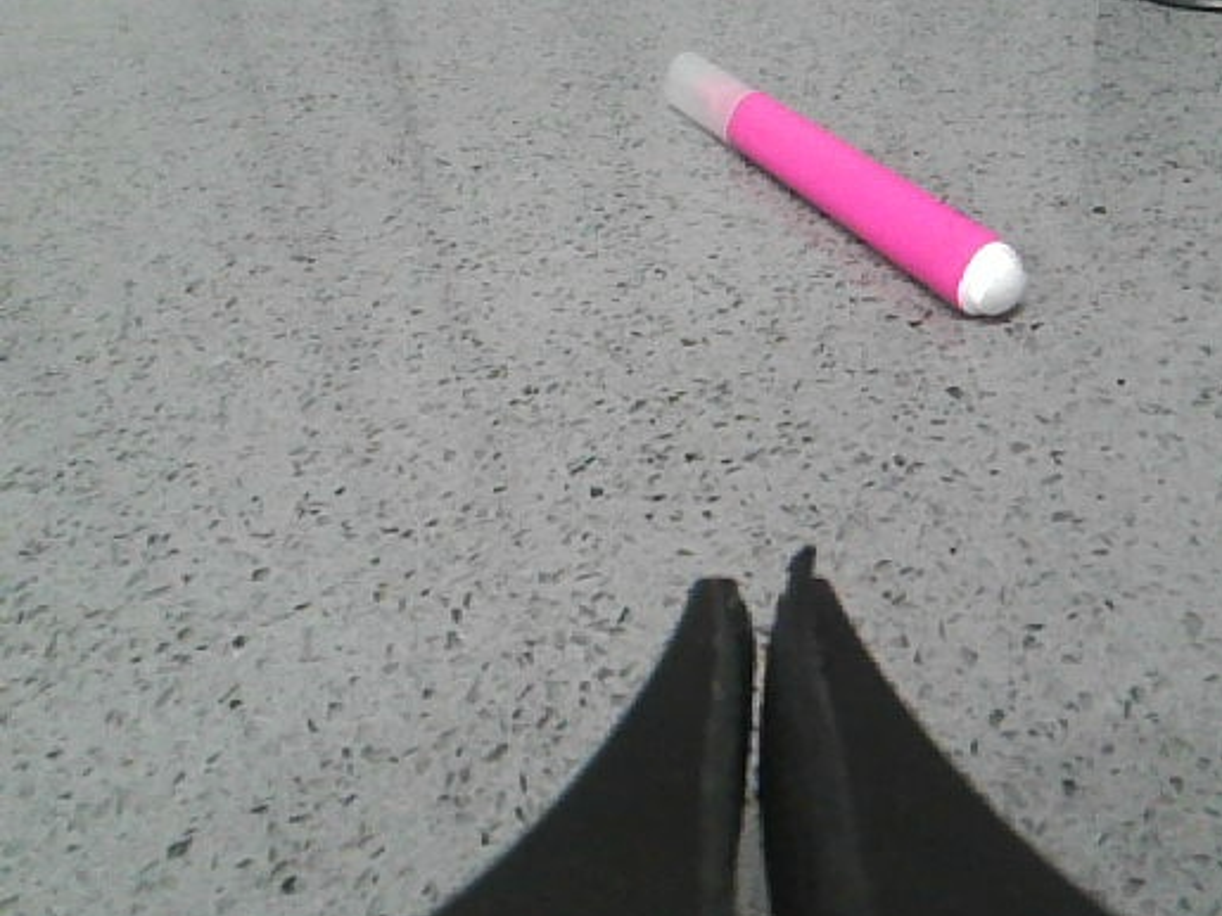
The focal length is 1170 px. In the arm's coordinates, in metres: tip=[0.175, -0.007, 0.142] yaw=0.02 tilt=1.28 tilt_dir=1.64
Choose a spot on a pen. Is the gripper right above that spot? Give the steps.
Pen: pixel (843, 191)
Where the gripper would land: (803, 877)
Offset right in the picture ≈ 0.015 m
Offset up in the picture ≈ 0.150 m
Picture right, in the arm's axes = (cos(yaw), sin(yaw)) = (cos(0.02), sin(0.02)) = (1.000, 0.020)
Picture up, in the arm's axes = (-sin(yaw), cos(yaw)) = (-0.020, 1.000)
Move = offset right × picture right + offset up × picture up = 0.015 × (1.000, 0.020) + 0.150 × (-0.020, 1.000) = (0.012, 0.150) m
New position = tip + move = (0.175, -0.007) + (0.012, 0.150) = (0.187, 0.143) m
Length of the move = √(0.012² + 0.150²) = 0.150 m
Lined up (within 0.02 m)? 0.150 ≥ 0.02, so no
